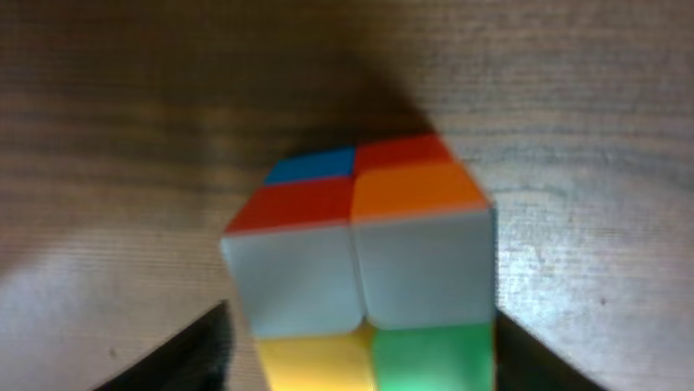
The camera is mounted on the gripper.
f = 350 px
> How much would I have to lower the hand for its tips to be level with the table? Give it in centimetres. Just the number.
3.2
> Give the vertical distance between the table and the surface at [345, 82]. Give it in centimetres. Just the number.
0.0
